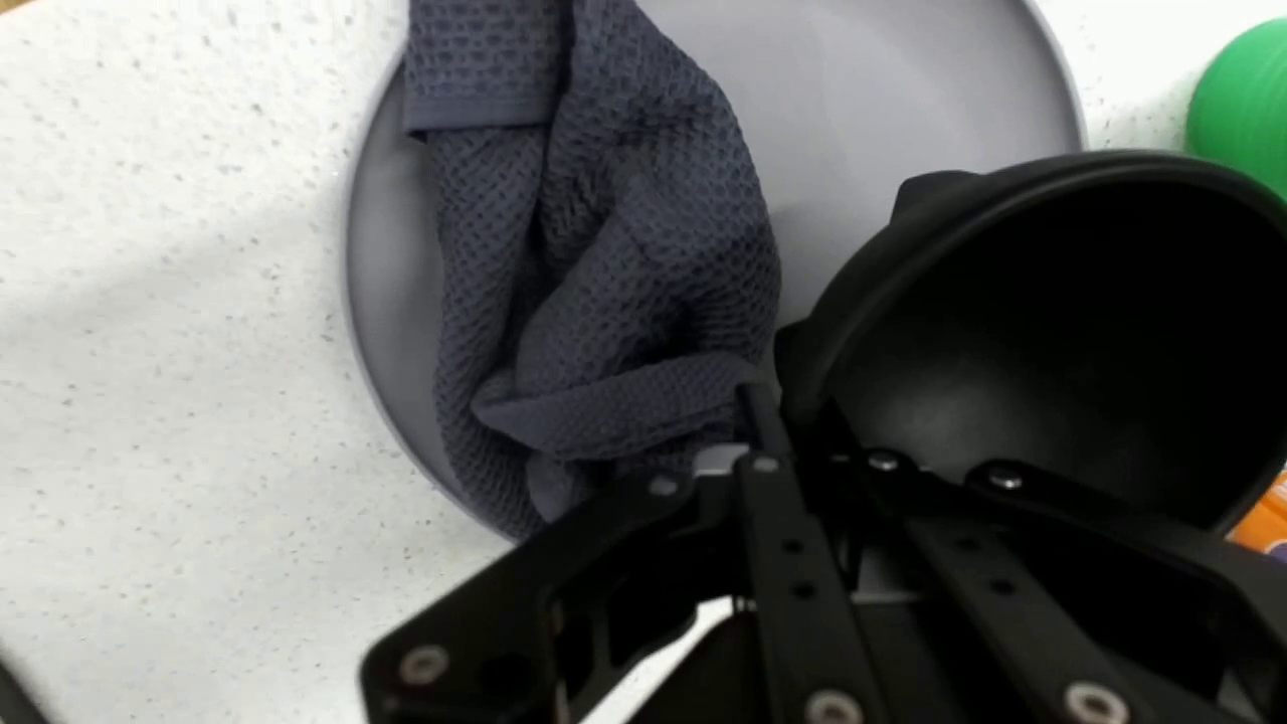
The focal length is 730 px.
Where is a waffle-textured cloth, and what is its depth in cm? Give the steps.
Location: (605, 237)
Opposite edges: (445, 271), (772, 236)
Span in the image = √((772 − 445)² + (271 − 236)²) = 329 px
Actual span ≈ 10.0 cm
Distance = focal length × actual span ÷ span in the image = 730 × 10.0 ÷ 329 = 22.2 cm
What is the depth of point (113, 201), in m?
0.237
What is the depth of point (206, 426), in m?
0.277
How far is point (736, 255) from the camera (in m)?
0.222
